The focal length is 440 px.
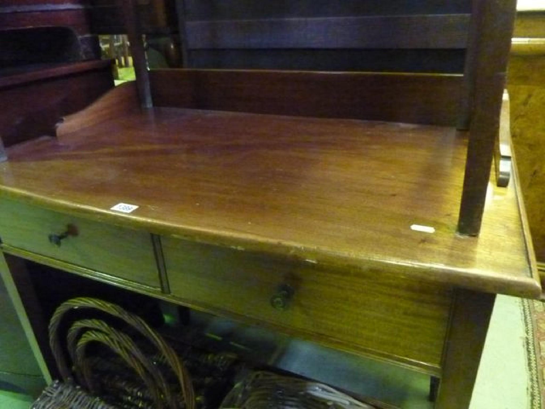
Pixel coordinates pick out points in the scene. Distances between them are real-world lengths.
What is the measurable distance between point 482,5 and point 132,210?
0.47m

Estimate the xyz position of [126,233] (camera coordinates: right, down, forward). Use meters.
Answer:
(-0.22, 0.04, 0.67)

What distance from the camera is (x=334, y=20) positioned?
3.25ft

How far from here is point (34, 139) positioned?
95 centimetres

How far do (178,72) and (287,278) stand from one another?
0.73 meters

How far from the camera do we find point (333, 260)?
0.49 metres

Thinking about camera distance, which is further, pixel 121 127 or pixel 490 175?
pixel 121 127

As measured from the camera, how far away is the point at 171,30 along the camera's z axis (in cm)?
117

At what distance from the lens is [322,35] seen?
101cm

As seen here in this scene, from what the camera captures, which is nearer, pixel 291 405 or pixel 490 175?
pixel 490 175

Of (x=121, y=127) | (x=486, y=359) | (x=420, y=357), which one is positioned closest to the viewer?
(x=420, y=357)

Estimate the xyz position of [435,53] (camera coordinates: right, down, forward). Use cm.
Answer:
(34, -32, 93)

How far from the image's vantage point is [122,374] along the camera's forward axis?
1.04 m

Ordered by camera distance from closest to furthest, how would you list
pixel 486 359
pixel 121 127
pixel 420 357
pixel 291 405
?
pixel 420 357
pixel 291 405
pixel 121 127
pixel 486 359

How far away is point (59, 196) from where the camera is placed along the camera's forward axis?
662 mm

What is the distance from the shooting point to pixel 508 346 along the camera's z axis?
4.13 feet

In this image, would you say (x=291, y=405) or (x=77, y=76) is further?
(x=77, y=76)

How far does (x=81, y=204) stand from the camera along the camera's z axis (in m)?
0.63

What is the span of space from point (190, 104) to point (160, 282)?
0.59 metres

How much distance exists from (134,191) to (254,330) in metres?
0.86

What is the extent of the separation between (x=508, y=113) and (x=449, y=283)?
0.47 metres

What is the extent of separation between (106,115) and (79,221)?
44 cm

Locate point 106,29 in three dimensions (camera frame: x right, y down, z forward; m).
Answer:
(-0.48, -0.50, 1.28)
